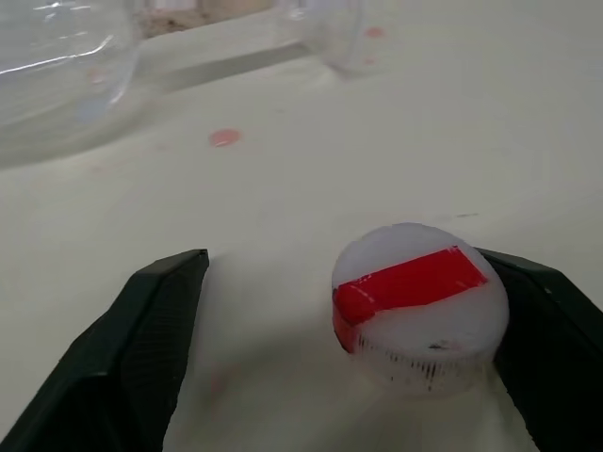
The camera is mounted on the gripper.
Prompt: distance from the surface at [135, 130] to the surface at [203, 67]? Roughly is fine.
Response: ~5 cm

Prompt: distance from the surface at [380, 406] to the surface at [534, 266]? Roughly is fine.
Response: ~5 cm

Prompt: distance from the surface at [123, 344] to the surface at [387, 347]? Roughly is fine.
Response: ~5 cm

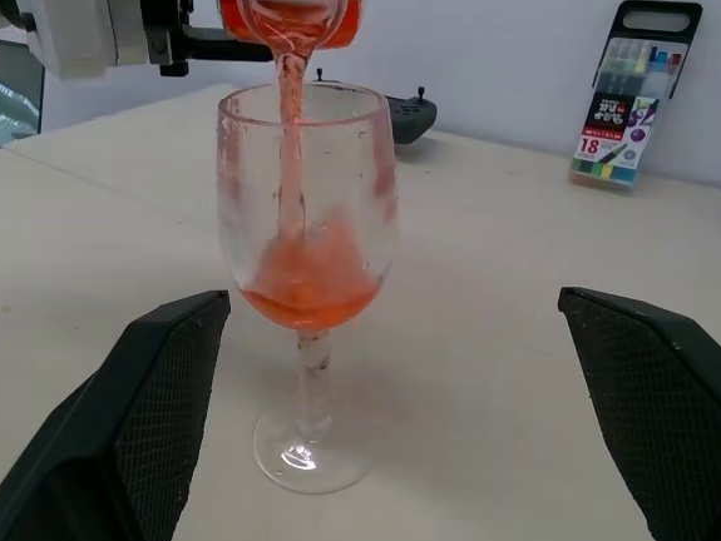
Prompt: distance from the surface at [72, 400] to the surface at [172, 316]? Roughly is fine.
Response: ~2 cm

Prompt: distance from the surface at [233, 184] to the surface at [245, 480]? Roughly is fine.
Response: ~15 cm

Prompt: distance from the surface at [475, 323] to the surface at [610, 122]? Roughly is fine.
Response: ~34 cm

